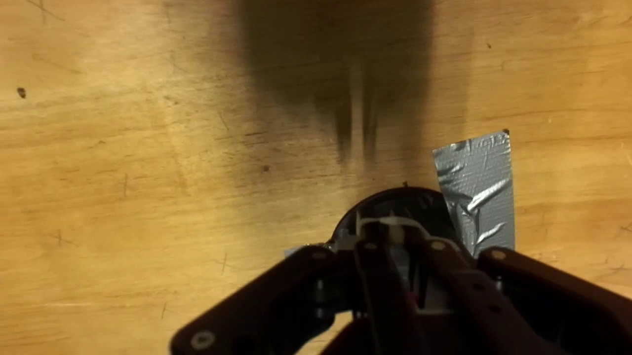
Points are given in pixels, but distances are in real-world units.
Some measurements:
Question: The spot at x=116, y=116 is how far from the spot at x=579, y=296?
Answer: That's roughly 23 centimetres.

Question: The spot at x=554, y=156 is how far from the spot at x=241, y=149?
Answer: That's roughly 20 centimetres.

Question: The spot at x=72, y=338 is how far from the spot at x=236, y=93?
Answer: That's roughly 25 centimetres.

